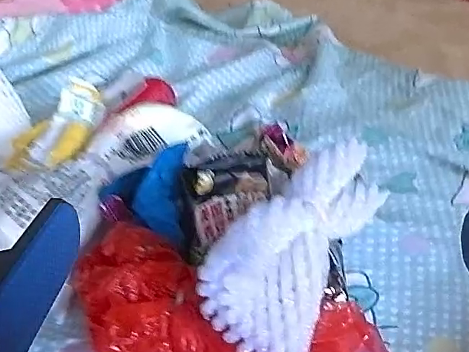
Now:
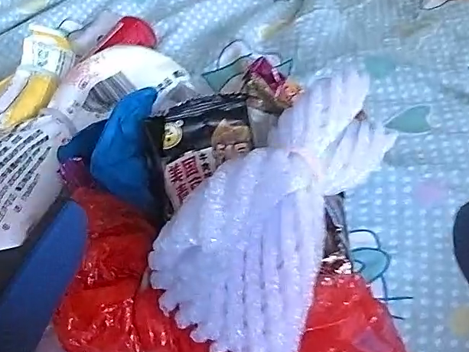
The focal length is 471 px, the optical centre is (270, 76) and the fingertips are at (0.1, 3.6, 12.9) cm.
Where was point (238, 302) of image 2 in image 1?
[263, 311]
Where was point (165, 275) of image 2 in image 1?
[210, 285]
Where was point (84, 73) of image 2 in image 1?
[119, 125]
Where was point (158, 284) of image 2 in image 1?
[203, 292]
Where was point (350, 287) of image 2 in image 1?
[347, 312]
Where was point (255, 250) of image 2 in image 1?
[273, 275]
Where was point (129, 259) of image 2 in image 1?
[166, 280]
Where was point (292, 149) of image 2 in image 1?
[305, 198]
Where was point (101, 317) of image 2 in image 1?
[141, 326]
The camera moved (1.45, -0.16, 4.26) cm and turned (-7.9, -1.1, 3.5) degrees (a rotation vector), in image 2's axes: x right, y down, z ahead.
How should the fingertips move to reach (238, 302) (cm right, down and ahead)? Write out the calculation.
In image 1: (263, 311)
Lens distortion: too large to triangulate
Depth ≈ 12.1 cm
Right of the camera ≈ -0.9 cm
Down from the camera ≈ 6.4 cm
From the fingertips = (right, down, depth) - fingertips = (-0.9, 6.4, 12.1) - (0.1, 3.6, 12.9) = (-1.0, 2.8, -0.8) cm
Between the fingers? no
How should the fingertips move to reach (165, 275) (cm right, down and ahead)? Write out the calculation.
In image 1: (210, 285)
Lens distortion: significant, but it mostly cancels in the depth
Corrected for the turn = (210, 285) rotated by (7.9, 1.1, -3.5) degrees = (232, 214)
Disparity in x = 232 - 165 = 67 px
Pixels from centre = 232 - 270 = -38 px
Depth = (focal length × move right - pixels from centre × move ahead) / disparity = (471 × 1.45 - (-38) × 4.26) / 67 = (682.95 - (-161.88)) / 67 = 844.83 / 67 = 12.6 cm
Right of the camera ≈ -3.1 cm
Down from the camera ≈ 5.8 cm
From the fingertips = (right, down, depth) - fingertips = (-3.1, 5.8, 12.6) - (0.1, 3.6, 12.9) = (-3.2, 2.2, -0.3) cm
Between the fingers? no
